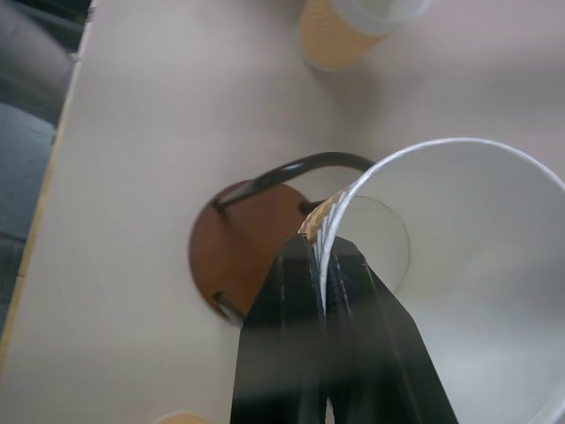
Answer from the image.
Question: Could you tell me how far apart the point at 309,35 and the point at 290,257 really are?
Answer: 22.6 cm

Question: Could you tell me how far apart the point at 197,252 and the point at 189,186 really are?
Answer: 4.6 cm

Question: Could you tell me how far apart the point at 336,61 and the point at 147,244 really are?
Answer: 19.9 cm

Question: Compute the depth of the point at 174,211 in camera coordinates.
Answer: 24.2 cm

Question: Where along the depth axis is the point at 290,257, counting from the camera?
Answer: 7.5 cm

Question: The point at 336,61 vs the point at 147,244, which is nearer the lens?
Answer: the point at 147,244

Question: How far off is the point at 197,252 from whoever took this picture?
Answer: 24.2 cm

